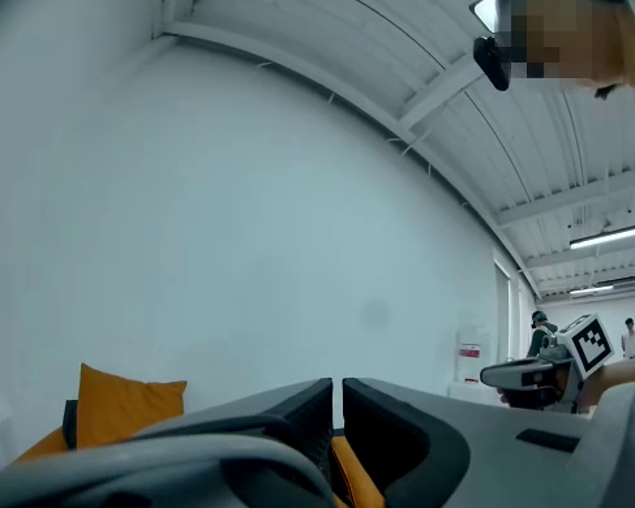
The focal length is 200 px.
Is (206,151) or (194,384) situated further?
(206,151)

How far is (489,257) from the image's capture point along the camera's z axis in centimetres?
202.3

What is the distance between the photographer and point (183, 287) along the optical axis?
662 mm

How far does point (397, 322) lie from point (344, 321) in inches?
14.37

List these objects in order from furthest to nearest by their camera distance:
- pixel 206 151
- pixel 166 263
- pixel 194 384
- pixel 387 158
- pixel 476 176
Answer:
1. pixel 476 176
2. pixel 387 158
3. pixel 206 151
4. pixel 166 263
5. pixel 194 384

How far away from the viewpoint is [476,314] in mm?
1516

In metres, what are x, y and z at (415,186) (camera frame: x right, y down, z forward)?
(0.815, -0.592, 1.543)

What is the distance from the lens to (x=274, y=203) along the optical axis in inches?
36.82

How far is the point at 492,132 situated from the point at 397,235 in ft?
4.559

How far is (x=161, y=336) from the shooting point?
0.571 m

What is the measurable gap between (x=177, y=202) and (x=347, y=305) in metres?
0.890

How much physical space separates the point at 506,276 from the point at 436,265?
2705 millimetres

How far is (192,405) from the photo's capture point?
0.529 metres

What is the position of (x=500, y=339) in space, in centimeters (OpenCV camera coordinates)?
(264.7, 115.9, 199.0)

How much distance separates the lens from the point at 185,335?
61.3 cm

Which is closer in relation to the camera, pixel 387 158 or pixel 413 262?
pixel 413 262

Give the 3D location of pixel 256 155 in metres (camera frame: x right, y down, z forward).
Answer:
(-0.315, -0.509, 0.968)

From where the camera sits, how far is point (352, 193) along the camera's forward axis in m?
1.181

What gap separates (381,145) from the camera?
150.1 centimetres

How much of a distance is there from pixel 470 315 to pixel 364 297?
1.077m

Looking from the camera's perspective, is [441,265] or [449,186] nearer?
[441,265]

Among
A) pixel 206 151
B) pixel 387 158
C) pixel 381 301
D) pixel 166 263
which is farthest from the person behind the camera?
pixel 387 158

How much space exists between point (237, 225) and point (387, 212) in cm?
93.5
